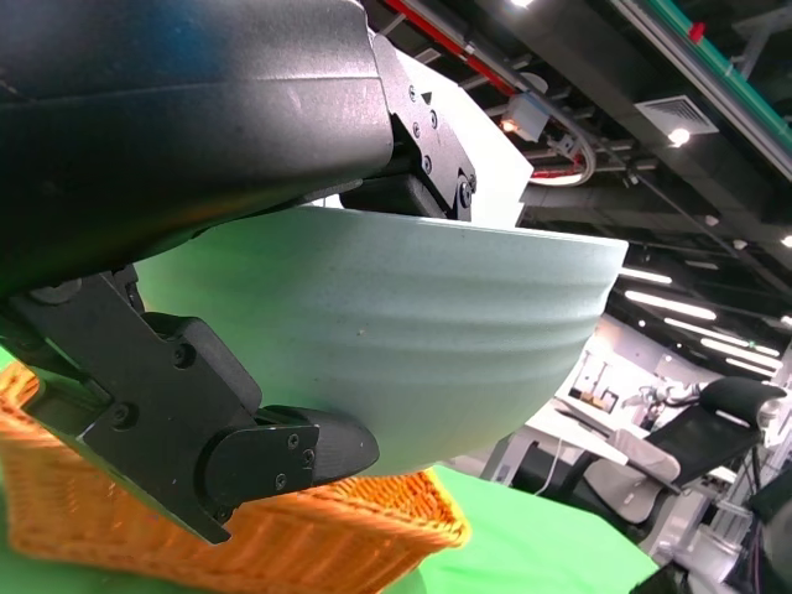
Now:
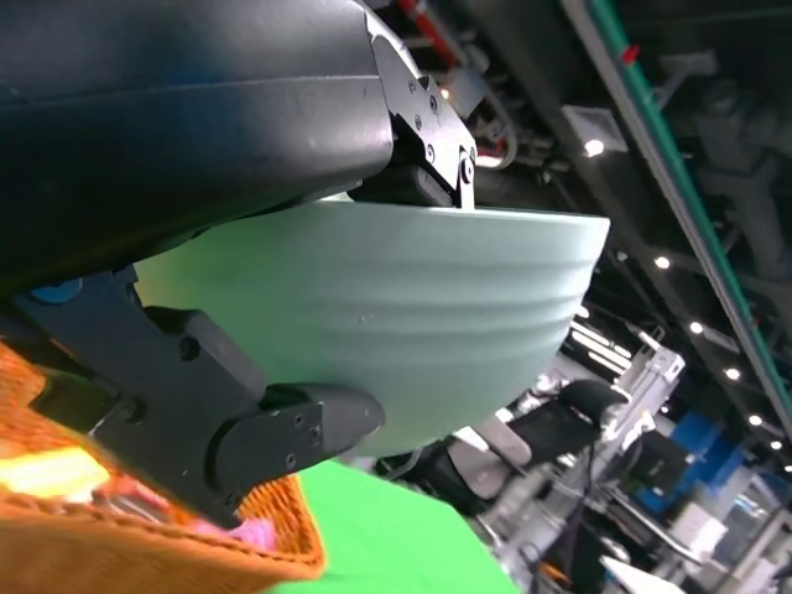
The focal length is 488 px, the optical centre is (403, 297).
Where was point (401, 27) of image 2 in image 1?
[455, 73]
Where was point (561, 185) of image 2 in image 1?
[650, 184]
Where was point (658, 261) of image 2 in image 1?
[786, 241]
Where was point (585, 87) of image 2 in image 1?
[654, 77]
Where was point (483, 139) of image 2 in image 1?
[559, 157]
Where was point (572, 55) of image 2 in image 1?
[633, 51]
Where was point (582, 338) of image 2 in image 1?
[713, 343]
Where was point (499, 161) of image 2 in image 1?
[579, 176]
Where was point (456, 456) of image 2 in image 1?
[594, 478]
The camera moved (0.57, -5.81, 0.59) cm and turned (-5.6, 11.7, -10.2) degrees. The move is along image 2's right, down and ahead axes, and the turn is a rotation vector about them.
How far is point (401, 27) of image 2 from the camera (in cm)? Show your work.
Same point in image 1: (455, 73)
Lens distortion: small
Corrected for the turn = (455, 73) rotated by (5.6, -11.7, 10.2) degrees = (400, 20)
Disparity in y = 20 − 27 = -7 px, too small to triangulate
Depth by eye ≈ 431.7 cm
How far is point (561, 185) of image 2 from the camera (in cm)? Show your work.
Same point in image 1: (650, 184)
Lens distortion: small
Corrected for the turn = (650, 184) rotated by (5.6, -11.7, 10.2) degrees = (558, 179)
Disparity in y = 179 − 185 = -6 px, too small to triangulate
Depth by eye ≈ 458.8 cm
